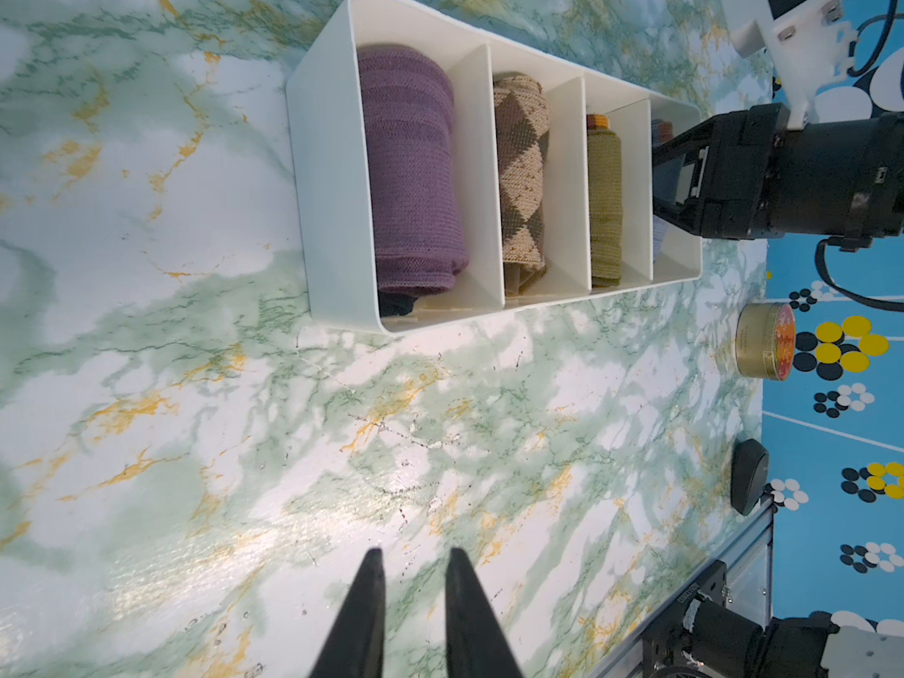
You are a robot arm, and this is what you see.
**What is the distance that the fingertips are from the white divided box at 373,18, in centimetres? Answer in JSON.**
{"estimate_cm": 17.9}

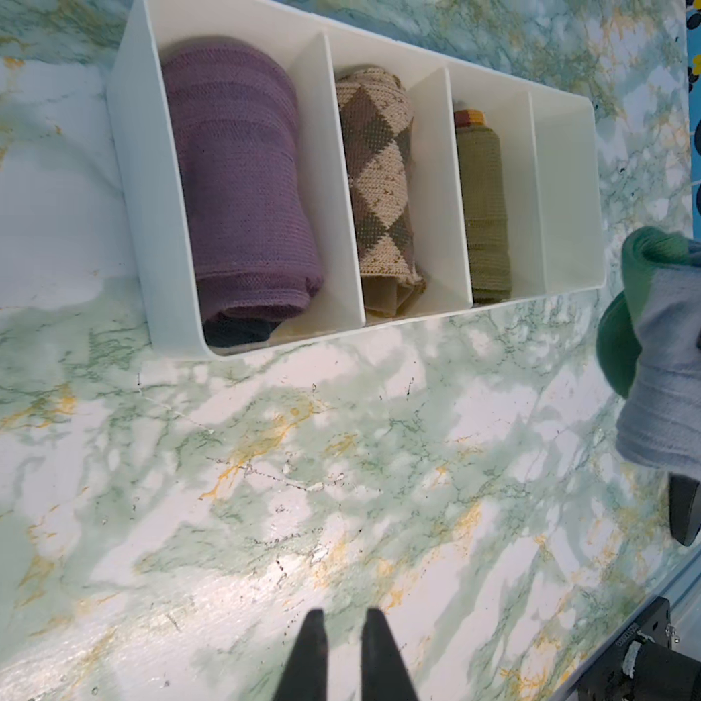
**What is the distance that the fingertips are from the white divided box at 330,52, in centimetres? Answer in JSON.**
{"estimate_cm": 19.2}

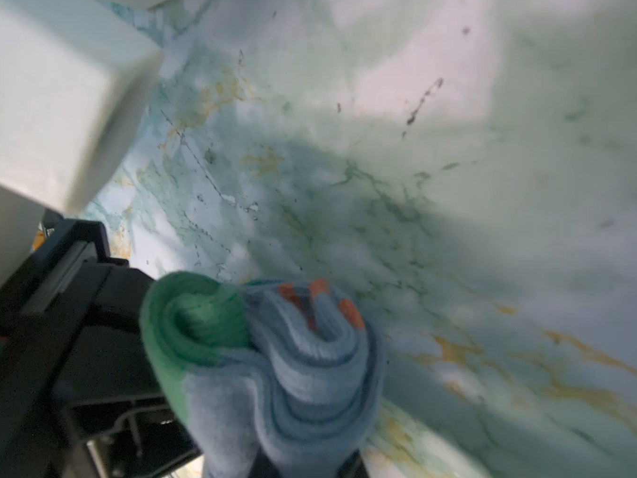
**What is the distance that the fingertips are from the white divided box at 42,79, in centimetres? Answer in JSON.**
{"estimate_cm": 9.6}

